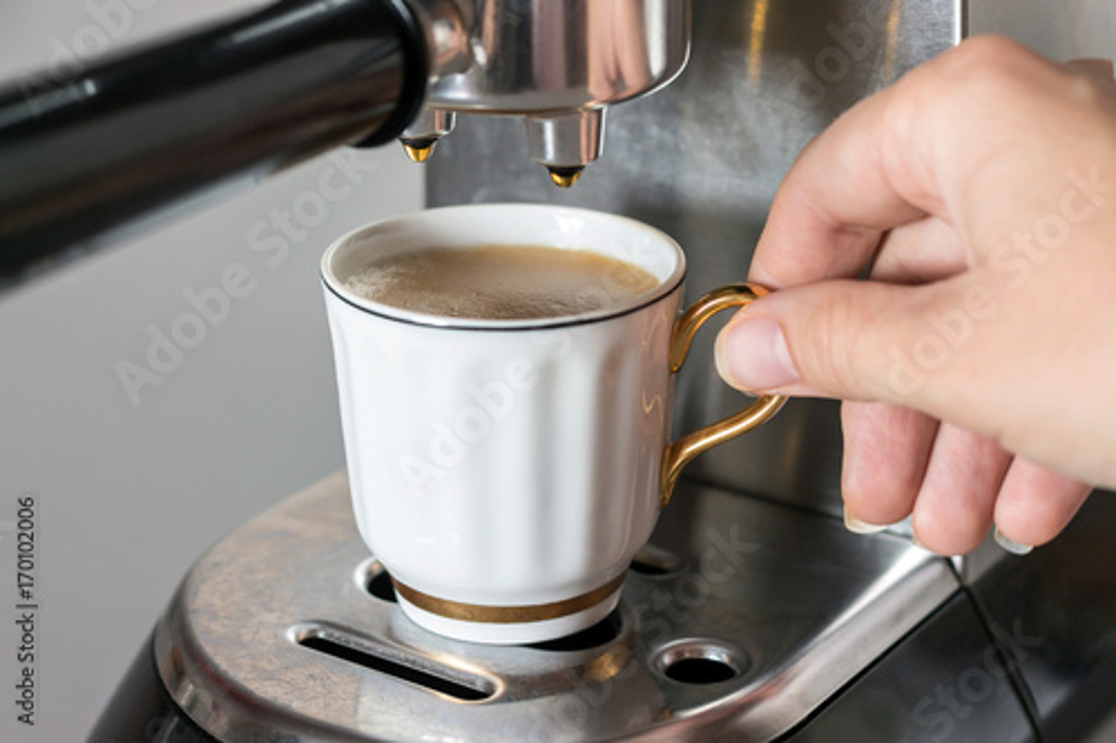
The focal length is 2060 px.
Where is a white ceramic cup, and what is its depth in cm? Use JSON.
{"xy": [514, 425], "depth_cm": 34.8}
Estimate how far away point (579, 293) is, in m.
0.38
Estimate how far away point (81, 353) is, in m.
0.50
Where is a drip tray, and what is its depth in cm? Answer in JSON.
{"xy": [603, 681], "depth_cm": 36.4}
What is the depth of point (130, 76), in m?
0.26
